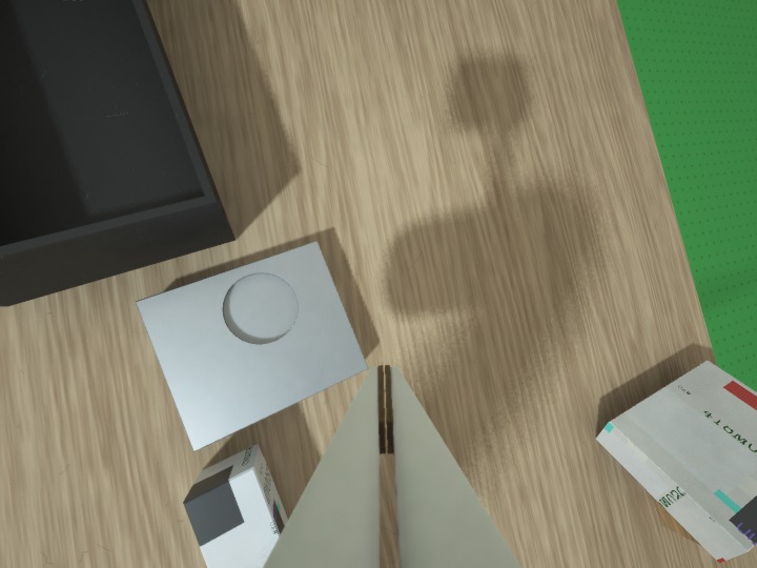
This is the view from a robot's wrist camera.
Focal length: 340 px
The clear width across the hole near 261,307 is 4 cm.
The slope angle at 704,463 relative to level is 45 degrees.
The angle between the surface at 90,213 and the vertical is 90 degrees.
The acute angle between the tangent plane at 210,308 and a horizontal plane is 0 degrees.
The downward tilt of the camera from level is 72 degrees.
